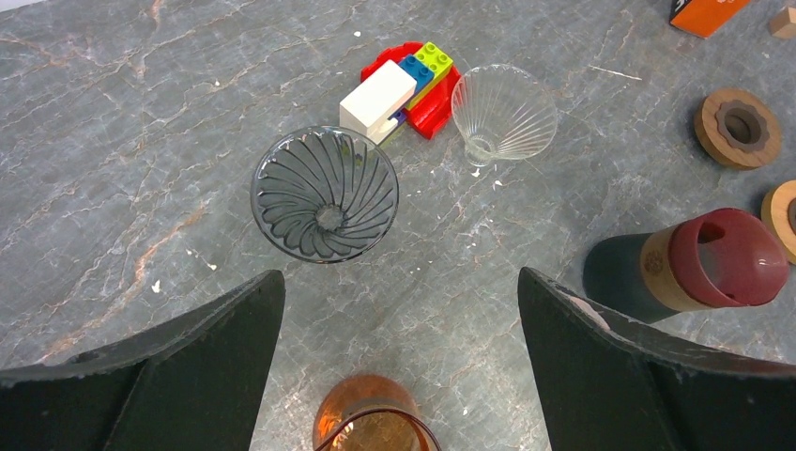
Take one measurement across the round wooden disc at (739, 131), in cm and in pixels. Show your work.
Actual size ≈ 9.9 cm
Endpoints: (706, 98), (769, 162)
Size in pixels = √((769 - 706)² + (162 - 98)²) = 90 px
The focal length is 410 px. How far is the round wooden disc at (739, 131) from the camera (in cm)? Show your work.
Distance from the camera = focal length · actual size / size in pixels = 410 · 9.9 / 90 = 45.1 cm
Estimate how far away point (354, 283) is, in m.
0.373
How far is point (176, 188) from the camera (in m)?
0.373
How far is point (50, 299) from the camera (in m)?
0.333
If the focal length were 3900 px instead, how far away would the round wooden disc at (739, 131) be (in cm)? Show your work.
Distance from the camera = focal length · actual size / size in pixels = 3900 · 9.9 / 90 = 429.0 cm
